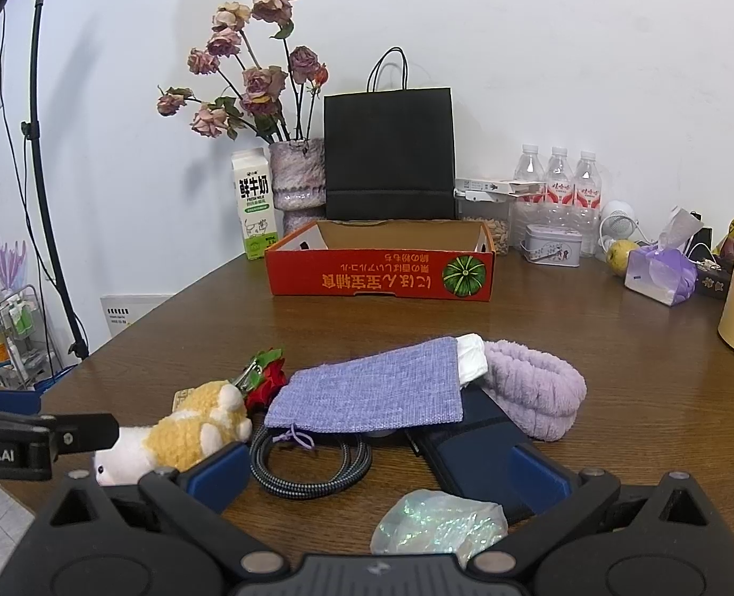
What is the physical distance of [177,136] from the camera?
93.9 centimetres

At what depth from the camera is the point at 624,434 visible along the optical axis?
26.5 centimetres

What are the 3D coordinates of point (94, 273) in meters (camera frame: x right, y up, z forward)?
(-0.998, 0.128, 1.204)

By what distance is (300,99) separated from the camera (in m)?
0.693

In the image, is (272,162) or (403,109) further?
(272,162)

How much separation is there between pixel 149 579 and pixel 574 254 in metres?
0.771

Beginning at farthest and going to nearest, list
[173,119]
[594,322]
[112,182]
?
[112,182], [173,119], [594,322]

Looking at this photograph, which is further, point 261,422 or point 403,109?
point 403,109

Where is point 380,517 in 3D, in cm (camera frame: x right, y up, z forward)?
(0.8, -13.7, 22.1)

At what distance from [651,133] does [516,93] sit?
1.020 feet

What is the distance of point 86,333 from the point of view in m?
1.344

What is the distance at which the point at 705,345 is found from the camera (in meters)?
0.385

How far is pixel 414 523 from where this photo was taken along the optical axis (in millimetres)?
162

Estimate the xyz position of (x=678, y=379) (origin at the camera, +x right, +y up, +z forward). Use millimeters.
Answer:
(339, -76, 325)

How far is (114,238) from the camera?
1122 mm

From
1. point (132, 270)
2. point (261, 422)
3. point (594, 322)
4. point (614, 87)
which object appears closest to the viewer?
point (261, 422)

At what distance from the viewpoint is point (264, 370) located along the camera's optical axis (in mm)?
326

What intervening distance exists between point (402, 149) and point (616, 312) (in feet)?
1.546

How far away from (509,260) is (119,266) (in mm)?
1198

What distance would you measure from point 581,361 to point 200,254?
39.31 inches

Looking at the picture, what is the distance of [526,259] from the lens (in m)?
0.708

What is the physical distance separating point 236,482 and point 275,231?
0.758 metres

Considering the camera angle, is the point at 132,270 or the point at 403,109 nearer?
the point at 403,109
